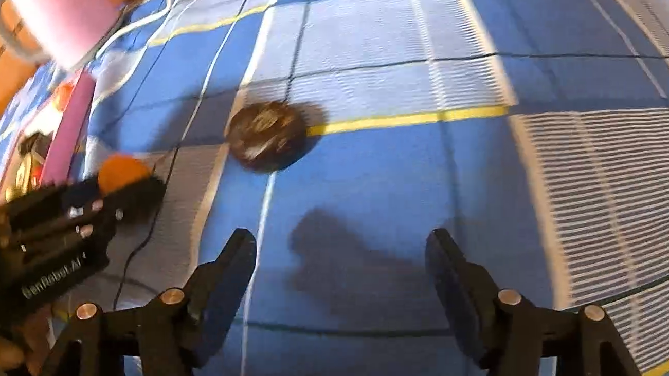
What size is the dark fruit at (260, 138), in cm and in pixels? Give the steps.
Physical size ≈ 4.5 cm
Opposite edges: (229, 148), (307, 124)
Size in the image = √((307 - 229)² + (148 - 124)²) = 82 px
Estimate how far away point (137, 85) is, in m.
0.27
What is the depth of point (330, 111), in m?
0.18
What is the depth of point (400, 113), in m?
0.17
